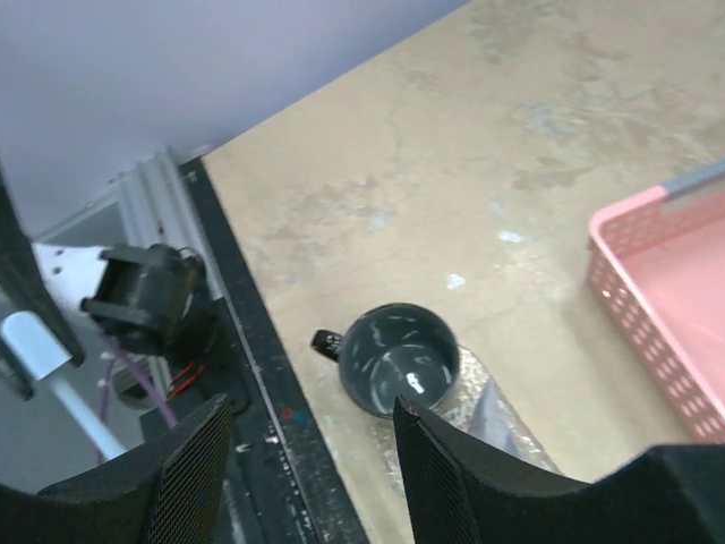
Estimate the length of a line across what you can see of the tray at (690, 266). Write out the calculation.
Actual size ≈ 18.9 cm
Opposite edges: (689, 173), (689, 427)
Size in the image = 427 − 173 = 254 px
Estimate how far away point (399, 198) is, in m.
0.539
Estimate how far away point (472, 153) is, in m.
0.537
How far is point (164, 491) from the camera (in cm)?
7.1
